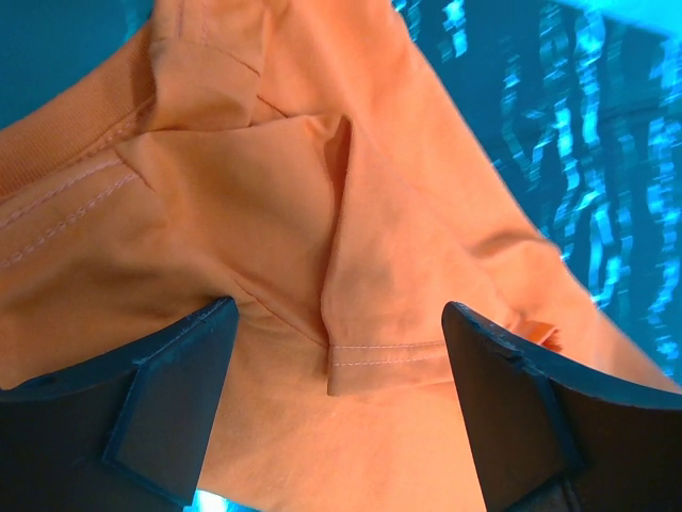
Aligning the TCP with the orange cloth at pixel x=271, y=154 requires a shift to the left.
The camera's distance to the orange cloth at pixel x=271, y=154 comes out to 14.4 centimeters.
